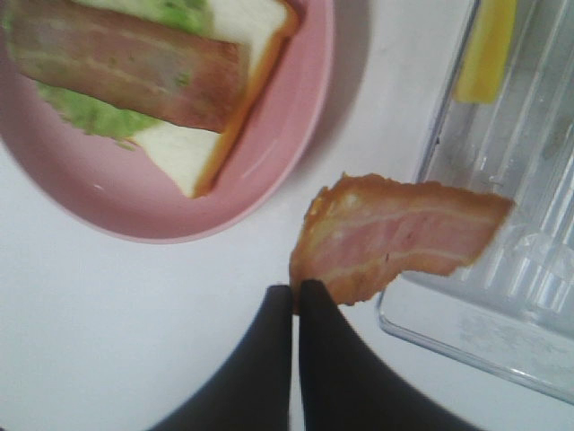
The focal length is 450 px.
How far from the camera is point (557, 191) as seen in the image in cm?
20.8

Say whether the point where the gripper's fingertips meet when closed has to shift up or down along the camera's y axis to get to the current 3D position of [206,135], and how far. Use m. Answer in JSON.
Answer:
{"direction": "up", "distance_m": 0.063}

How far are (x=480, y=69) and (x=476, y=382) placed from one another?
17.5cm

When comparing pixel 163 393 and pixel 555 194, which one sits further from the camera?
pixel 163 393

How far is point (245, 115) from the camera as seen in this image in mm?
230

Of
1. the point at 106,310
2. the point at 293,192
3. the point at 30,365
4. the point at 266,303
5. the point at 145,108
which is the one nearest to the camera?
the point at 266,303

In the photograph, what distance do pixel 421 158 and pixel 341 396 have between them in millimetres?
172

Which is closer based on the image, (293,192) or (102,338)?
(293,192)

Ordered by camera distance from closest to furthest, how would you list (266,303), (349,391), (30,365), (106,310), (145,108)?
1. (349,391)
2. (266,303)
3. (145,108)
4. (106,310)
5. (30,365)

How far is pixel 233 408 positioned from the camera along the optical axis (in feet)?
0.216

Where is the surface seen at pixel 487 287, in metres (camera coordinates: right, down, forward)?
(0.100, 0.044, 0.226)

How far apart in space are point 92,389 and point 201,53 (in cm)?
24.7

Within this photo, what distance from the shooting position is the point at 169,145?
0.760 feet

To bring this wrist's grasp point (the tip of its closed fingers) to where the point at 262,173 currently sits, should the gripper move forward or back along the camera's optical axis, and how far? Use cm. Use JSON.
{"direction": "forward", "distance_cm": 11.2}

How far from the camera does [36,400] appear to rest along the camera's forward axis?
334 mm

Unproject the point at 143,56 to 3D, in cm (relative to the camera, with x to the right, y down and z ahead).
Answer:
(-6.8, -6.8, 21.5)

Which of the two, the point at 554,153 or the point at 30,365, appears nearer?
the point at 554,153

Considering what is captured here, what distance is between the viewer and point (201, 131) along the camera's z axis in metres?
0.224

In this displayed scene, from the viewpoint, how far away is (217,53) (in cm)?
20.3

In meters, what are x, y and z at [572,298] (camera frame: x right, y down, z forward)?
(0.136, 0.047, 0.216)

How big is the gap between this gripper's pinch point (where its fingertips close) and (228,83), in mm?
123

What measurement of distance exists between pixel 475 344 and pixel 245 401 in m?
0.201

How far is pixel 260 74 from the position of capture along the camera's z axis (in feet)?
0.705

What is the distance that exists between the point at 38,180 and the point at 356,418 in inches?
9.75

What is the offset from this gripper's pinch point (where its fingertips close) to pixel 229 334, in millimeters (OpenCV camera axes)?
(-36, 51, 155)

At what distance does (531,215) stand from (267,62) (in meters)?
0.144

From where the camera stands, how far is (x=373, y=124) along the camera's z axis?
0.226 m
